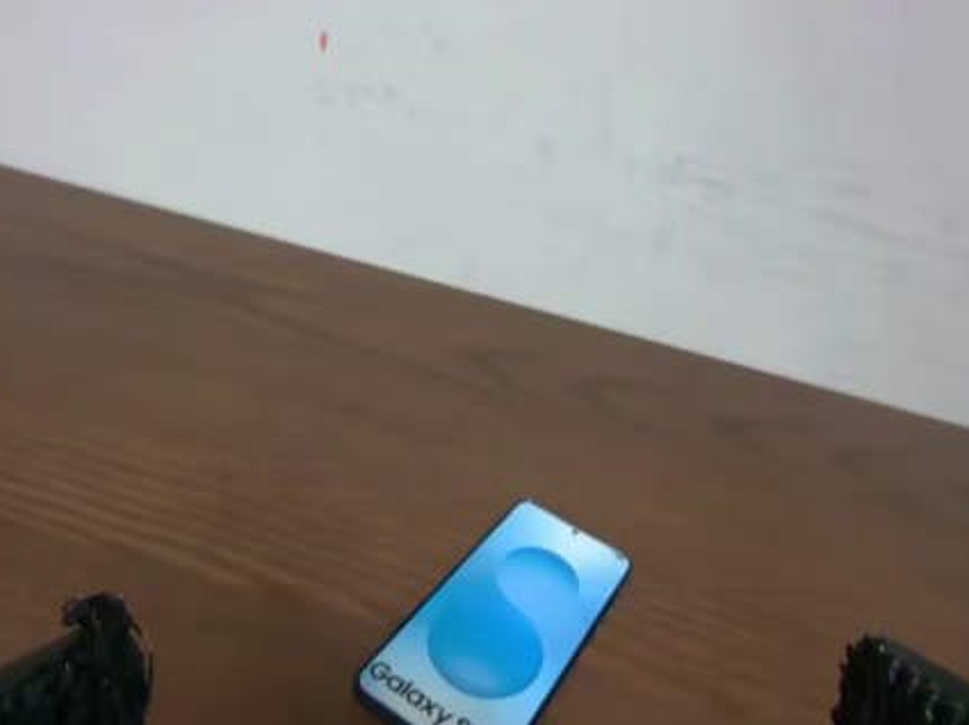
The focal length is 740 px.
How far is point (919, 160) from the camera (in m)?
0.527
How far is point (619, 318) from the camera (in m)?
0.624
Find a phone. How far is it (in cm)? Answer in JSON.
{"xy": [459, 680], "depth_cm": 32.7}
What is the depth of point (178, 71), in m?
0.555
